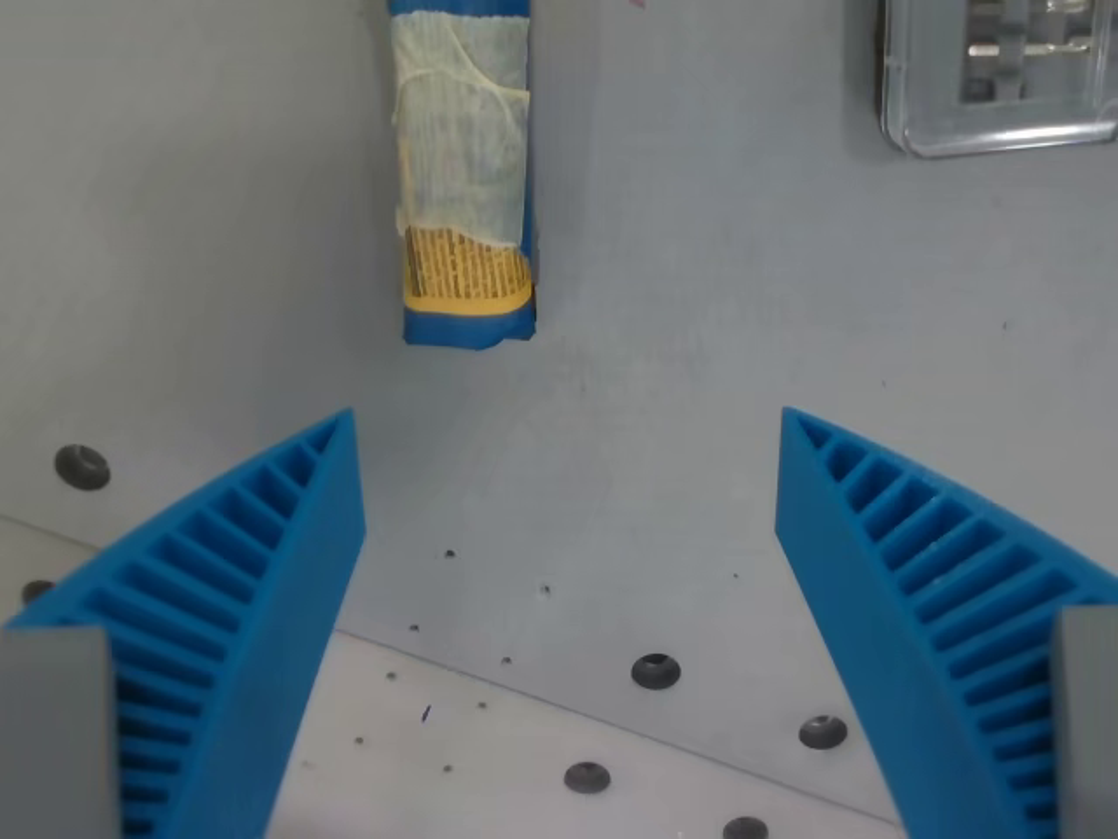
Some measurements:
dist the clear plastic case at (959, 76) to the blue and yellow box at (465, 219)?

They're about 129 millimetres apart.

